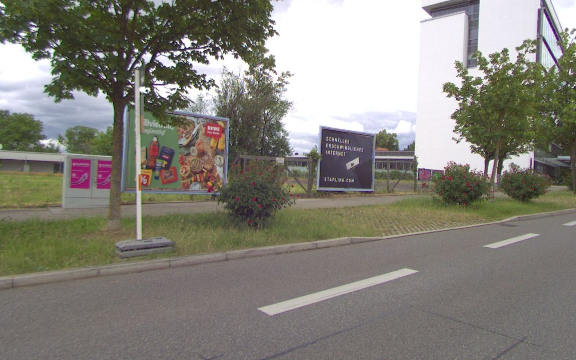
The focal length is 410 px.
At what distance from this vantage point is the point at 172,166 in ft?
46.9

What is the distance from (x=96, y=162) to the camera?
123ft

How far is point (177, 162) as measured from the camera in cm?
1438

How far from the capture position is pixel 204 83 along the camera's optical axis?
31.6 ft

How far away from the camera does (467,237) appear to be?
9487mm

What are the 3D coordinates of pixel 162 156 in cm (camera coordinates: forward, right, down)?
(1403, -434, -80)

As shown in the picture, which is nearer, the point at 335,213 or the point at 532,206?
the point at 335,213

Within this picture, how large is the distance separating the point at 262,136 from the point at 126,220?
36.6m

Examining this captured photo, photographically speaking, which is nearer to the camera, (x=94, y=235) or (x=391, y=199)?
(x=94, y=235)

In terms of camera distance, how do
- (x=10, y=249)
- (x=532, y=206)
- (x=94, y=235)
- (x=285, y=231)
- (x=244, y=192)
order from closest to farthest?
(x=10, y=249) < (x=94, y=235) < (x=285, y=231) < (x=244, y=192) < (x=532, y=206)

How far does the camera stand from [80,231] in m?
7.94

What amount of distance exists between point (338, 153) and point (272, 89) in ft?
97.5

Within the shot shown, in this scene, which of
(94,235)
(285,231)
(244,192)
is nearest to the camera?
(94,235)

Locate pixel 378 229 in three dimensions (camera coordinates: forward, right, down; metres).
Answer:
(9.95, 2.19, 1.16)

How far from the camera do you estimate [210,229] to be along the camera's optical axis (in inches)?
344

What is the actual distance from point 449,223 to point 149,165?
966 cm

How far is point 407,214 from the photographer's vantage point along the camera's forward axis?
42.9 feet

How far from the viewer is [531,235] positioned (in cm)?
991

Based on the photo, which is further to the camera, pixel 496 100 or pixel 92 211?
pixel 496 100

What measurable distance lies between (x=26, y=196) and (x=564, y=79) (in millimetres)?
30479

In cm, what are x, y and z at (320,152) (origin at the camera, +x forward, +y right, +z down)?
(1828, 145, -120)

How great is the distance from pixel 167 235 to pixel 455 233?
6697 millimetres

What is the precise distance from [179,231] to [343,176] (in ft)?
38.9
